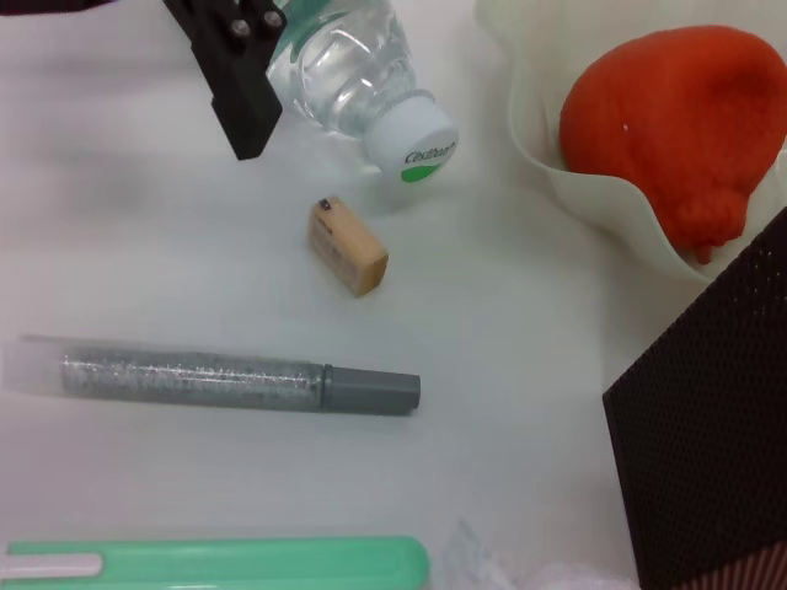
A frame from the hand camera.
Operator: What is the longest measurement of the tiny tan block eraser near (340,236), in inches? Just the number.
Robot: 1.4
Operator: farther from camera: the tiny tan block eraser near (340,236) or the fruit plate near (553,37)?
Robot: fruit plate
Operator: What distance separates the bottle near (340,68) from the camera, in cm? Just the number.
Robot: 27.7
